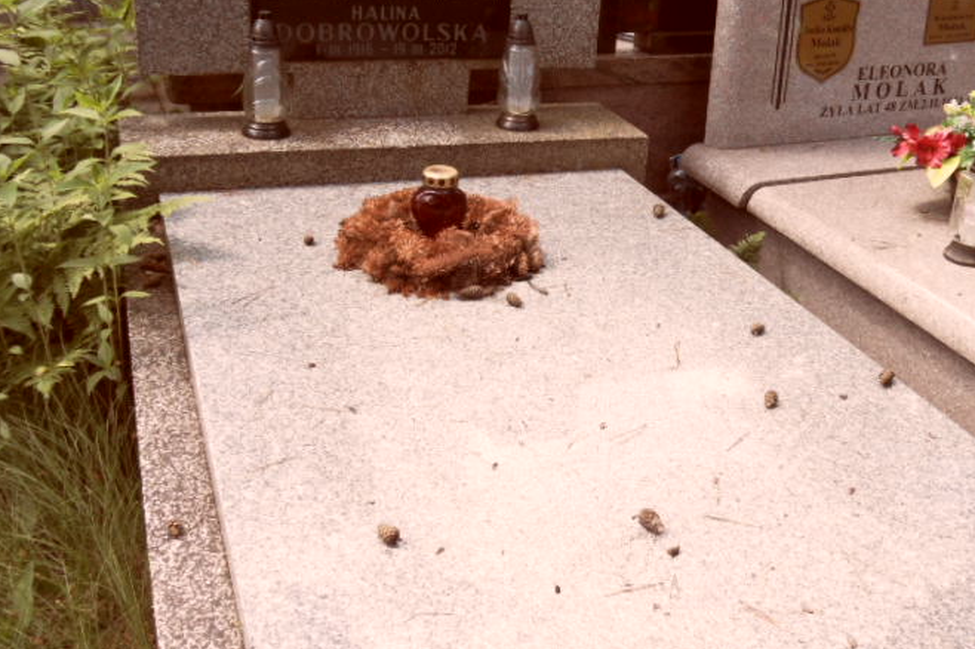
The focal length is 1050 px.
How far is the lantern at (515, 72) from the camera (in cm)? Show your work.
Edges: (518, 13), (517, 132)
Real span ≈ 25.9 cm
Span in the image = √((518 - 517)² + (132 - 13)²) = 119 px
Distance from the camera = focal length · real span / span in the image = 1050 · 25.9 / 119 = 228.5 cm
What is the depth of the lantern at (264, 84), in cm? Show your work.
Edges: (266, 12), (266, 140)
Real span ≈ 25.5 cm
Span in the image = 140 - 12 = 128 px
Distance from the camera = focal length · real span / span in the image = 1050 · 25.5 / 128 = 209.2 cm
